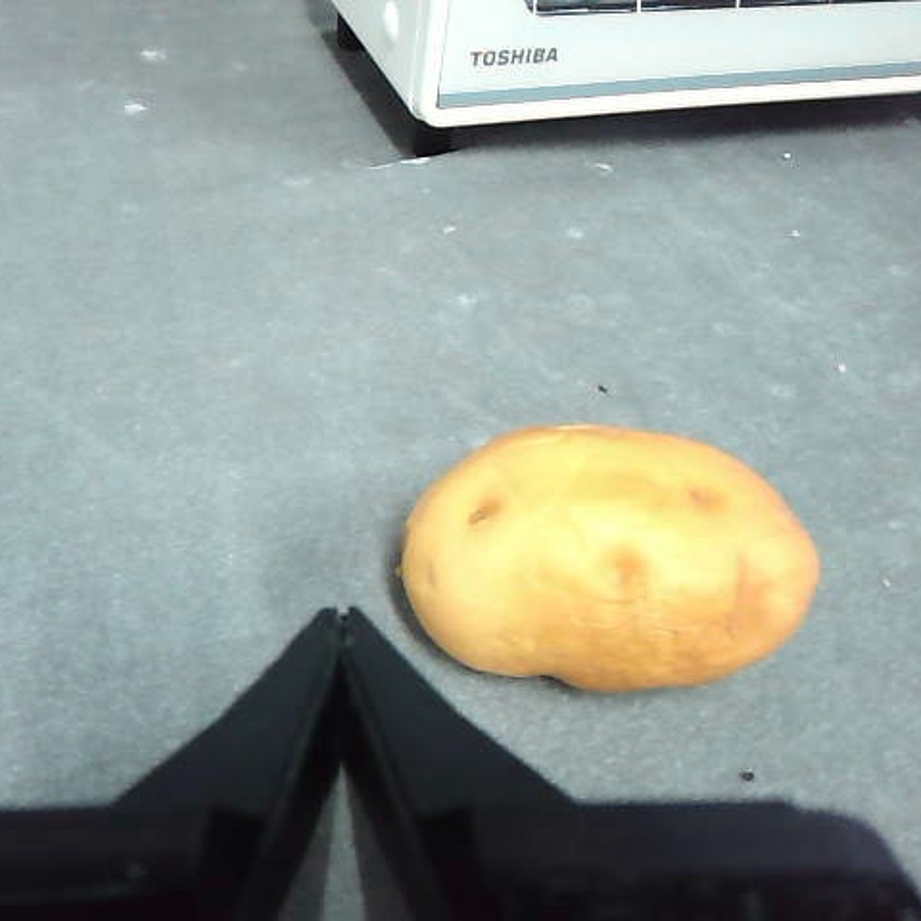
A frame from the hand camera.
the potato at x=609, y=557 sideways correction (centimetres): 5.7 to the right
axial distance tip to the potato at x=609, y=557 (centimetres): 6.4
